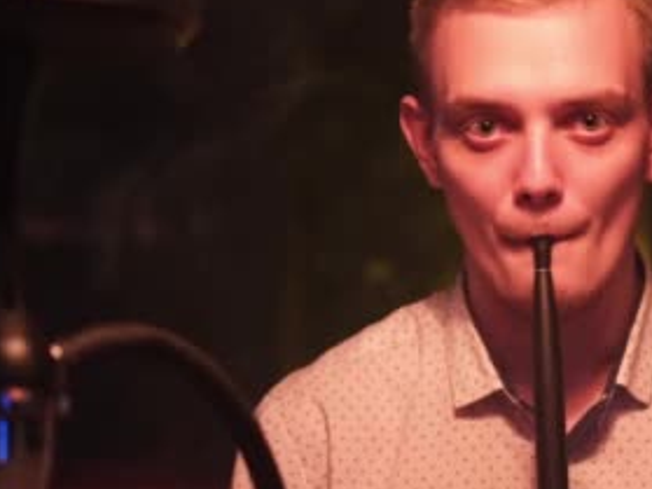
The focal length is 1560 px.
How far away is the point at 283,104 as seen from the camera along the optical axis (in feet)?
8.86

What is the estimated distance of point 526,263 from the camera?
66.9 inches

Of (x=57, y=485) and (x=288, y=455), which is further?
(x=57, y=485)

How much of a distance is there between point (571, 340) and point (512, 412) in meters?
0.11

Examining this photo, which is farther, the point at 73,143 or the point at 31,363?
the point at 73,143

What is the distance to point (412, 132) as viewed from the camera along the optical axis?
1.86 metres

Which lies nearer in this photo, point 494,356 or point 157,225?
point 494,356

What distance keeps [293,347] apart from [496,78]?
3.48 feet

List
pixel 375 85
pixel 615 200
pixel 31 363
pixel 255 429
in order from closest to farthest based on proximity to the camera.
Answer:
pixel 31 363, pixel 255 429, pixel 615 200, pixel 375 85

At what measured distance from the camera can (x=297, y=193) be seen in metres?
2.69

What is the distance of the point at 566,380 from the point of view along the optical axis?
1.80 metres

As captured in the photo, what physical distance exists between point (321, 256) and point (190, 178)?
0.28 metres

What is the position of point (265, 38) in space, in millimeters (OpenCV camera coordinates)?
(-105, -357, 2719)

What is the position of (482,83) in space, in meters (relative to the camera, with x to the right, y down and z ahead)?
(0.17, -0.18, 1.71)

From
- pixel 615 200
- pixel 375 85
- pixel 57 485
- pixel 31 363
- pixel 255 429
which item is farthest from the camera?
pixel 375 85

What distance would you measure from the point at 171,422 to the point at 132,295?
0.23 m

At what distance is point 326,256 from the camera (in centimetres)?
266

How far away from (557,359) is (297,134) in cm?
137

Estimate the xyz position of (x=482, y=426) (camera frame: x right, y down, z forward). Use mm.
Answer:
(184, 214, 1826)

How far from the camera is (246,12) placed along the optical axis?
2721mm

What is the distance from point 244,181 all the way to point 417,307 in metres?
0.84

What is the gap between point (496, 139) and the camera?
1715 mm

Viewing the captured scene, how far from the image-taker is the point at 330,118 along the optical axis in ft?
8.78
